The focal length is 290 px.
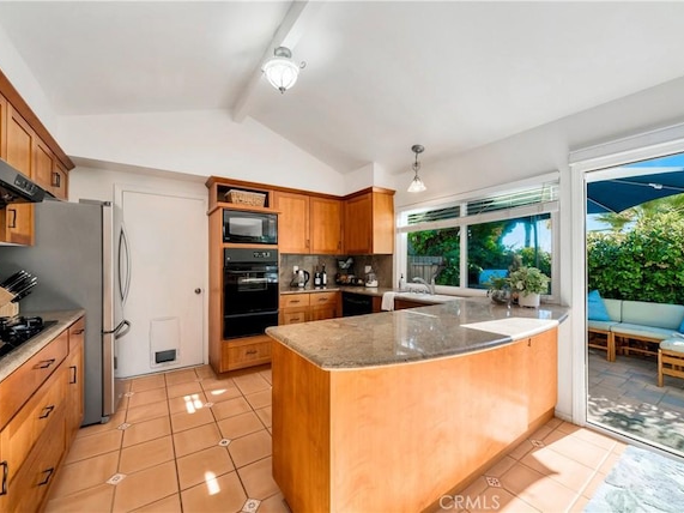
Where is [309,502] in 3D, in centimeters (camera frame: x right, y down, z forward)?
(-14, 106, 122)

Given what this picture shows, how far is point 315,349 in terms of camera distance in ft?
4.00

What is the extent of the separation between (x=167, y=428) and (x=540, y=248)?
140 inches

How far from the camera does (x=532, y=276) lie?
241cm

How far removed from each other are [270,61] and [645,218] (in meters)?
3.30

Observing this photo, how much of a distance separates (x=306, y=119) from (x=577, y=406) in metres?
3.77

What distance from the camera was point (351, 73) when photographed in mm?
2528

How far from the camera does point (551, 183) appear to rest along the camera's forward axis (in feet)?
8.63

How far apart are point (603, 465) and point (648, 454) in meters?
0.41

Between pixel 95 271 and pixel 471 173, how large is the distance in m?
3.63

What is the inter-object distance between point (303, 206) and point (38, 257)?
8.78 ft

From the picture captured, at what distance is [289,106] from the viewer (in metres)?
3.17

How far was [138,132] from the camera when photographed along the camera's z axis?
112 inches

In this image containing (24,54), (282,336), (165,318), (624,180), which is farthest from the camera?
(165,318)

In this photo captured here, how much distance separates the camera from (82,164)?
2781 mm

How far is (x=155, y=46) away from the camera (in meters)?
2.00

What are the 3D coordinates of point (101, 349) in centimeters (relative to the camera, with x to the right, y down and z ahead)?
(-188, 72, 214)

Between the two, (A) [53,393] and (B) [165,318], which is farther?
(B) [165,318]

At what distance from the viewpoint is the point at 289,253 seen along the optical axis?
3.92m

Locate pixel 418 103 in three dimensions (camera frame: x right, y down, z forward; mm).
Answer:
(705, -1429, 2718)

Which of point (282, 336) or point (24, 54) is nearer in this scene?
point (282, 336)

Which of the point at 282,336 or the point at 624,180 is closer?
the point at 282,336

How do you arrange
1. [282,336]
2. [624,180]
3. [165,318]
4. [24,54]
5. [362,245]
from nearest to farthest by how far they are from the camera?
1. [282,336]
2. [24,54]
3. [624,180]
4. [165,318]
5. [362,245]
